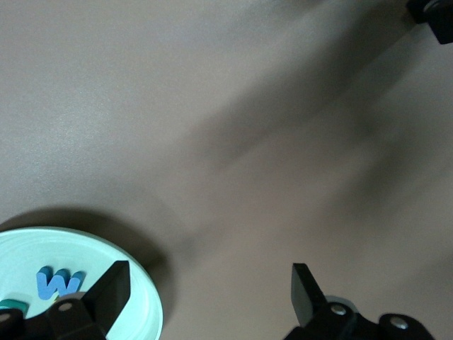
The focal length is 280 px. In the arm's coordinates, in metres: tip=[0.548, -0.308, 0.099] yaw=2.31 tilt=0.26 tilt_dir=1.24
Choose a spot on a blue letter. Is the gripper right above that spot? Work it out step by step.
Blue letter: pixel (58, 281)
Going straight down, the gripper lands at: (203, 204)
Gap right in the picture ≈ -0.141 m
Gap up in the picture ≈ -0.065 m
Picture right, in the arm's axes = (cos(yaw), sin(yaw)) = (cos(2.31), sin(2.31)) = (-0.674, 0.739)
Picture up, in the arm's axes = (-sin(yaw), cos(yaw)) = (-0.739, -0.674)
Move = gap right × picture right + gap up × picture up = -0.141 × (-0.674, 0.739) + (-0.065) × (-0.739, -0.674) = (0.143, -0.060) m
New position = tip + move = (0.548, -0.308) + (0.143, -0.060) = (0.691, -0.368) m
Distance to move = √(0.143² + (-0.060)²) = 0.155 m
Lined up (within 0.02 m)? 0.155 ≥ 0.02, so no
